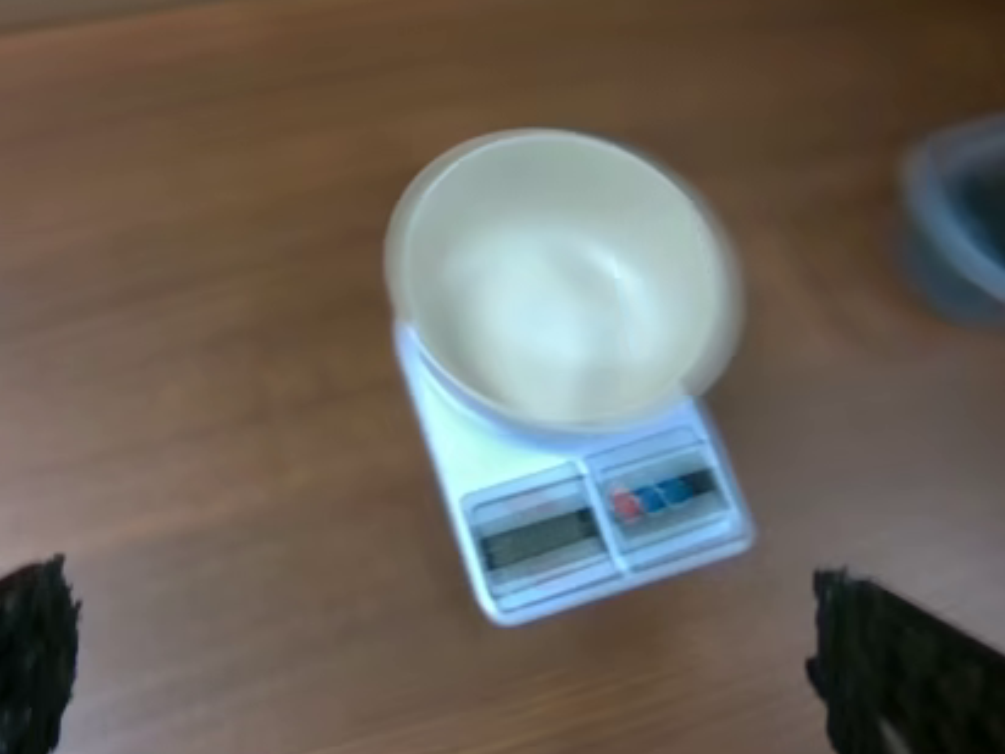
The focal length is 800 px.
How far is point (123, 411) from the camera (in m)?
0.44
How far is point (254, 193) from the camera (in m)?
0.51
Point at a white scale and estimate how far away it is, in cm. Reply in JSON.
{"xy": [591, 513], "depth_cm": 42.2}
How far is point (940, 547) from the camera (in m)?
0.45
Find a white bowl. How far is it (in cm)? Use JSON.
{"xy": [564, 274], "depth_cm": 45.9}
